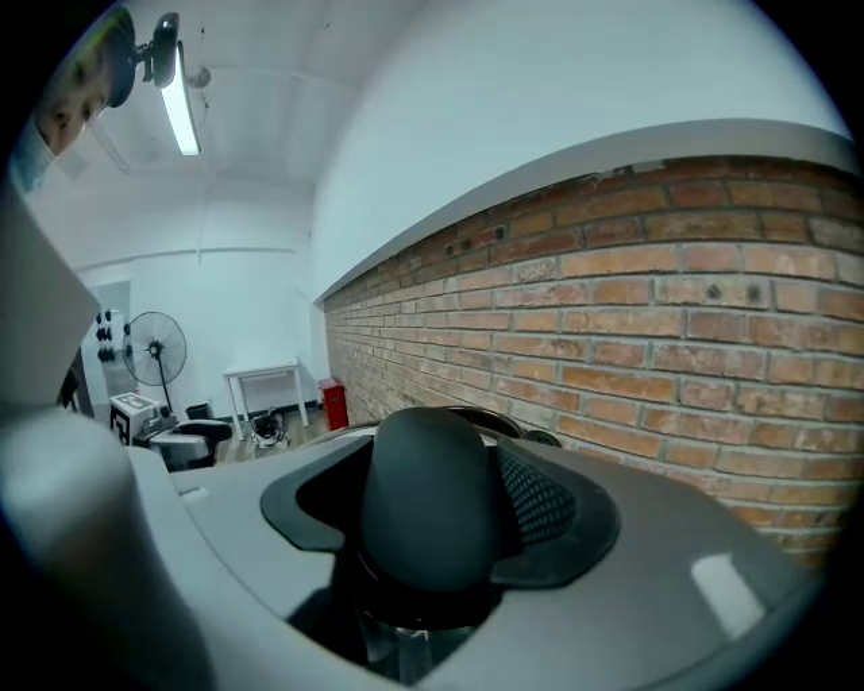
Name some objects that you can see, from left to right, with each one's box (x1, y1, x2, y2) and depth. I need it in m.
1. small white table: [223, 358, 308, 440], 1.928 m
2. red box: [319, 378, 348, 431], 1.865 m

